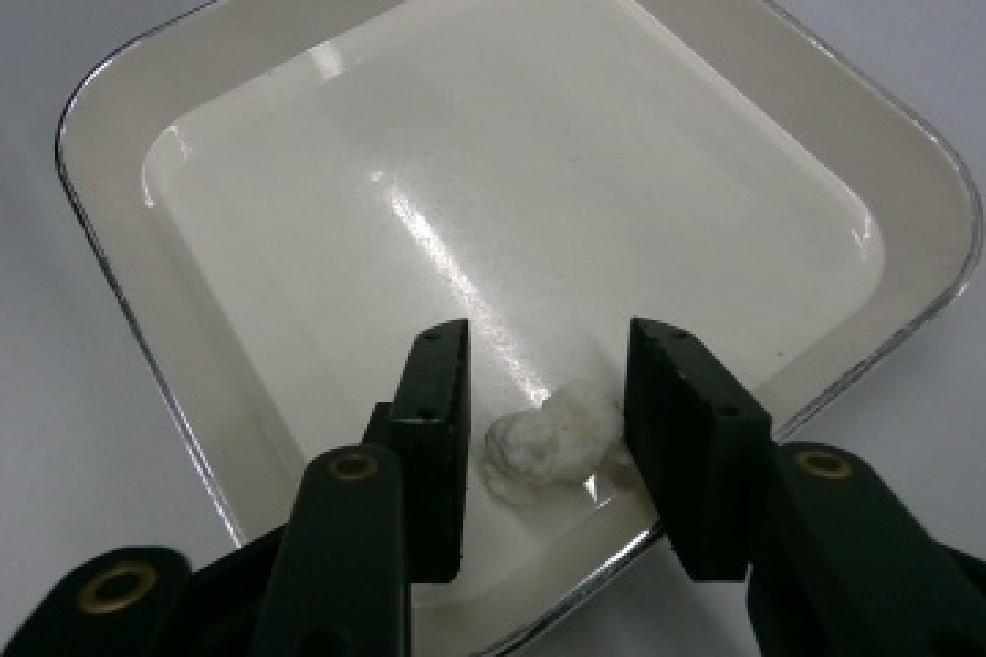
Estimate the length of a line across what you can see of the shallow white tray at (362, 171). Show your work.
Physical size: about 16.3 cm
Edges: (122, 293), (930, 134)
Size in the image = sqrt((930 - 122)^2 + (293 - 134)^2) = 823 px
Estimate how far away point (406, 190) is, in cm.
13.7
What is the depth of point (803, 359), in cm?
11.4
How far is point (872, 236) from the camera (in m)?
0.13
